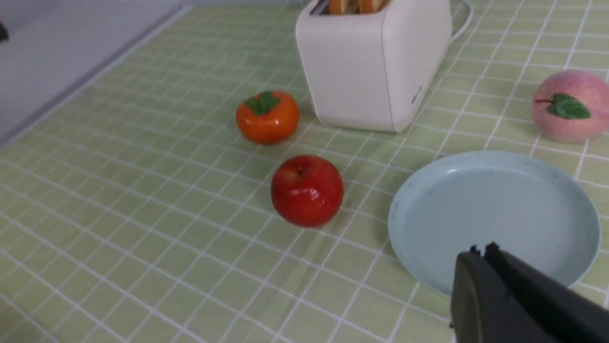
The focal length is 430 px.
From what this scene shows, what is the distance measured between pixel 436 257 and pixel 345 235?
0.099 m

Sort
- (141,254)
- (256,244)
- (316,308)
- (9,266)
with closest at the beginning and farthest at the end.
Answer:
(316,308) < (256,244) < (141,254) < (9,266)

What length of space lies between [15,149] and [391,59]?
0.752m

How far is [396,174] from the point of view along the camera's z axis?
0.511m

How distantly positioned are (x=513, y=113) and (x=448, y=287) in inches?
10.09

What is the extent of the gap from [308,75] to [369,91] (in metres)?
0.078

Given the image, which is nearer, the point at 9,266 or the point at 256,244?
the point at 256,244

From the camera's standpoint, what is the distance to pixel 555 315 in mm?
82

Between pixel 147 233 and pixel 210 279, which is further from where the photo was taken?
pixel 147 233

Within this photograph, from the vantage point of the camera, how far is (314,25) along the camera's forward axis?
47.2 cm

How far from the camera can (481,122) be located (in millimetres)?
533

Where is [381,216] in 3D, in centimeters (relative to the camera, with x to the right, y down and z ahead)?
(7.4, 4.0, 47.4)

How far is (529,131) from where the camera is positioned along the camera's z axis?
50.2cm

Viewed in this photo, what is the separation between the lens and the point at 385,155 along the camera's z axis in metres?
0.538

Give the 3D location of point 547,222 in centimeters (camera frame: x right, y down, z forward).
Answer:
(22.1, 4.1, 41.1)

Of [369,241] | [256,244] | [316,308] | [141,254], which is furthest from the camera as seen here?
[141,254]

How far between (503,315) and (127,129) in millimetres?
779

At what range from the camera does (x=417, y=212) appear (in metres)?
0.460

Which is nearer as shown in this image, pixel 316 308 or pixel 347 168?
pixel 316 308

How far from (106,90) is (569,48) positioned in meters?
0.837

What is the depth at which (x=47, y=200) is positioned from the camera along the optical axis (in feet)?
2.212

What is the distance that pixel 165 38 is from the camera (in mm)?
1017

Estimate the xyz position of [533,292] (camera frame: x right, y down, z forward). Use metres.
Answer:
(0.045, 0.023, 0.088)
